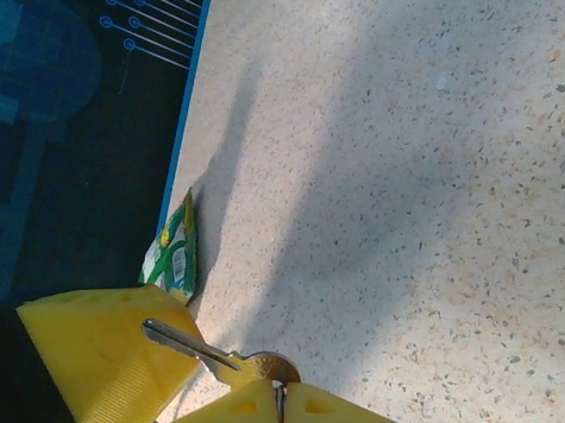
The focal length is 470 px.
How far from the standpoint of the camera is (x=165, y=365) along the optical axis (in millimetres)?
129

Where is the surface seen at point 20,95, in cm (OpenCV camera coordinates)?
(-35.5, -15.7, 63.2)

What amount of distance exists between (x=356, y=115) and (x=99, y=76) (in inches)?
19.70

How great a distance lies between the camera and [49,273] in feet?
2.069

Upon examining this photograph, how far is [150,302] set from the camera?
0.139 m

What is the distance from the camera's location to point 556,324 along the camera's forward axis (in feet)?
0.598

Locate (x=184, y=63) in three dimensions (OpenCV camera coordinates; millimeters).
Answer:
(-159, -240, 769)

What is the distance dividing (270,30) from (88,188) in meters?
0.354

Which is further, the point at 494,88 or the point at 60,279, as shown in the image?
the point at 60,279

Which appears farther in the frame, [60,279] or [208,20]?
[208,20]

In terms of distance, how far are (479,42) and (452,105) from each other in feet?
0.115

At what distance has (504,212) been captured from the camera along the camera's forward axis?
0.704 feet

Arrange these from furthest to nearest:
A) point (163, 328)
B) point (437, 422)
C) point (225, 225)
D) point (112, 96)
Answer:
point (112, 96) → point (225, 225) → point (437, 422) → point (163, 328)

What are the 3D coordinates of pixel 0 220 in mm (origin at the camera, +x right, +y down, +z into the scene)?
(-372, 12, 606)

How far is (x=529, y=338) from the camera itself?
18.9 centimetres

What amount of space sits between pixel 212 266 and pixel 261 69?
21.2cm

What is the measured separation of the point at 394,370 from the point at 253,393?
18.1cm

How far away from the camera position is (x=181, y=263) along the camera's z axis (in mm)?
490

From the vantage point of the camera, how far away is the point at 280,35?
474 millimetres

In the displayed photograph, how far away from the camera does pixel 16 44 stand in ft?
2.085

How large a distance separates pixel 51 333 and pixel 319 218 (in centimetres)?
22.5

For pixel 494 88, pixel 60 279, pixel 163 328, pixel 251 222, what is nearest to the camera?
pixel 163 328
